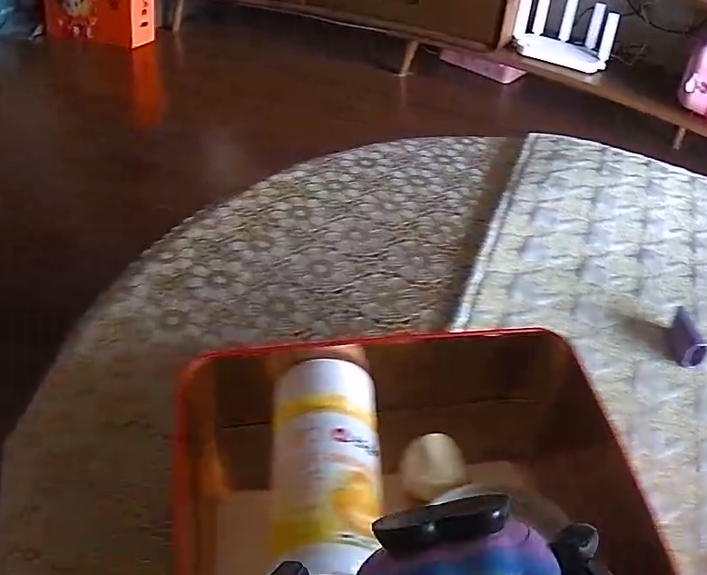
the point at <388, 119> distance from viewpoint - 1734 mm
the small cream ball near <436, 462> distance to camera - 292 mm
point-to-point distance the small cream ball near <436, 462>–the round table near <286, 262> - 206 mm
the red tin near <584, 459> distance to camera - 295 mm
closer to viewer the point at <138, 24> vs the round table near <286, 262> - the round table near <286, 262>
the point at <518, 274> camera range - 452 mm
